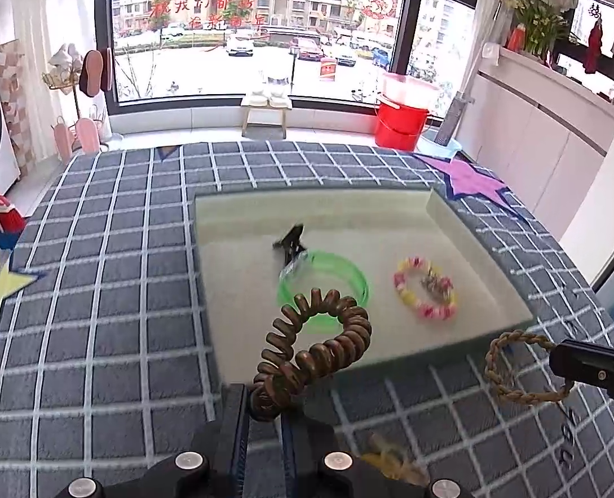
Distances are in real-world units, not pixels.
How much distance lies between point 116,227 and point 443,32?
2335 millimetres

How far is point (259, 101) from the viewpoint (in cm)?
177.4

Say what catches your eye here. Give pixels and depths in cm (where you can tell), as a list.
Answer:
- brown coil tie [319, 337]
- checked cloth [82, 314]: 23.7 cm

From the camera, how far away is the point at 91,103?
1.49 metres

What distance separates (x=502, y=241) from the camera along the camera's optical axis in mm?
416

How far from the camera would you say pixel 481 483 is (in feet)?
0.59

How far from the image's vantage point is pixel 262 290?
0.28 m

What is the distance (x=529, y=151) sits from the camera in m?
1.56

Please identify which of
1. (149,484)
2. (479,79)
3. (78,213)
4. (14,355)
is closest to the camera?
(149,484)

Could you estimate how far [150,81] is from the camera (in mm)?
1745

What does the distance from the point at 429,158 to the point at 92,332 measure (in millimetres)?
576

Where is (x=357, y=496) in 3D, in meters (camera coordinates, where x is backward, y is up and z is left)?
(-0.057, -0.049, -0.012)

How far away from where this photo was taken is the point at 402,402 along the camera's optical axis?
22.6cm

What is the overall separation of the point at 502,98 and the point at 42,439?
2289 mm

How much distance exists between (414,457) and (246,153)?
1.402 feet

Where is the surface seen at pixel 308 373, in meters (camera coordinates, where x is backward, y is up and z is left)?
(-0.111, -0.042, -0.001)

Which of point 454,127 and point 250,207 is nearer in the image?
point 250,207

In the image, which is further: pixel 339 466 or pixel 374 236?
pixel 374 236
